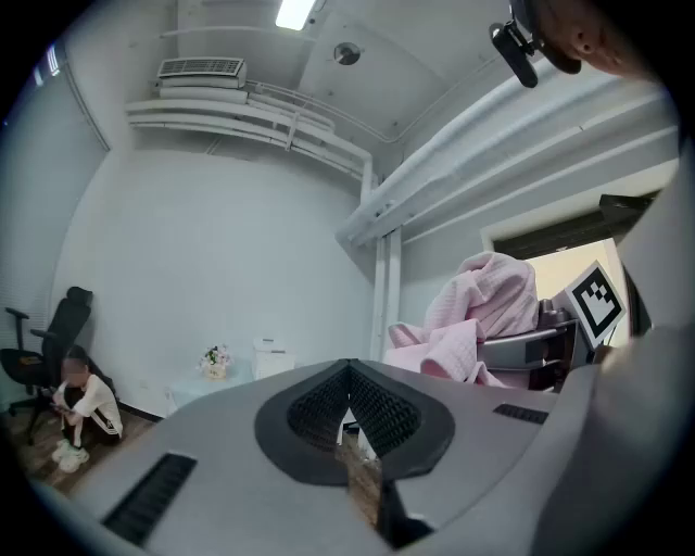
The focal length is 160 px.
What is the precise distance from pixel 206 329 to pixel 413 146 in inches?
96.47

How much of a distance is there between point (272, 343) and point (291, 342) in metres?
0.182

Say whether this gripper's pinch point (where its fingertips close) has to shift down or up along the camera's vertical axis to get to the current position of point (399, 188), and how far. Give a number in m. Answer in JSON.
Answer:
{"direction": "up", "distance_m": 0.630}

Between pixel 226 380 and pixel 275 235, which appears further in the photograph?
pixel 275 235

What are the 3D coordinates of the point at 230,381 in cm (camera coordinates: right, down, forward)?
(-67.9, 60.3, 74.2)

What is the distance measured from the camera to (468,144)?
1.794 feet

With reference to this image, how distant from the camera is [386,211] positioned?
1.253 metres

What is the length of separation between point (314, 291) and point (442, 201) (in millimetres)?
1343

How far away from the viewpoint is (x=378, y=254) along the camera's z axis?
59.41 inches

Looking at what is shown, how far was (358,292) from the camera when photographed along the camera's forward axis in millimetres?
1702

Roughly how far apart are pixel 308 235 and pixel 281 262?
383 mm

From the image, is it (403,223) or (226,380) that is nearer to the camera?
(226,380)

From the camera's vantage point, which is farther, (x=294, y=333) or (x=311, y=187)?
(x=311, y=187)

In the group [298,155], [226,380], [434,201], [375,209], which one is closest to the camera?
[226,380]

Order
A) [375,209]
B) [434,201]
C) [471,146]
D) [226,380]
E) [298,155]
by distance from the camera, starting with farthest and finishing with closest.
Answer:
1. [298,155]
2. [375,209]
3. [434,201]
4. [226,380]
5. [471,146]

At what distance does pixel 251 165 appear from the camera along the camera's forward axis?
4.455 feet

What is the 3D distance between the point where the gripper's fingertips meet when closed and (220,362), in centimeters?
99.1

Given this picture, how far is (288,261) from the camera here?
55.60 inches

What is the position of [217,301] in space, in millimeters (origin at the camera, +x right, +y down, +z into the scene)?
(-1018, 180, 1085)

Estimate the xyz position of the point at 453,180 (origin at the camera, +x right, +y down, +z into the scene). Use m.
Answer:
(0.604, -0.559, 0.759)

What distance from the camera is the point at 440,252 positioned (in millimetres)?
1190

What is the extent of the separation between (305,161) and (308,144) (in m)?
0.387

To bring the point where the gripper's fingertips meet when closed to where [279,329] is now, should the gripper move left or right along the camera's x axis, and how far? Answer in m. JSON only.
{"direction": "left", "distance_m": 0.573}

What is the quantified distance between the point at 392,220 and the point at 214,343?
1.708m

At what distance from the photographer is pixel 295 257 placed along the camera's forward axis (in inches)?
57.02

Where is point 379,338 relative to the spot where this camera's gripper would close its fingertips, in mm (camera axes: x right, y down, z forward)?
(264, 456, 1223)

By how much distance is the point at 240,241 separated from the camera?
4.056ft
